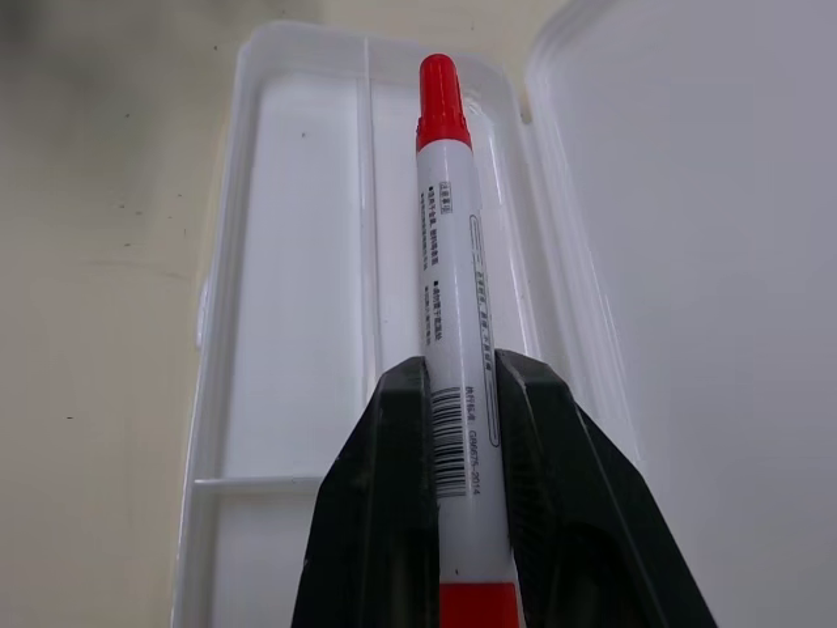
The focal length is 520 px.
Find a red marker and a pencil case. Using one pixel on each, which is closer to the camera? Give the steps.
Red marker: at (453, 300), depth ≈ 9.6 cm
Pencil case: at (300, 340), depth ≈ 13.4 cm
Depths: 9.6 < 13.4
Closer: red marker
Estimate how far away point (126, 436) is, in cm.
11.5
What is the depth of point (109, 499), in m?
0.109
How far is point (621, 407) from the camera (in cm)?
13.0
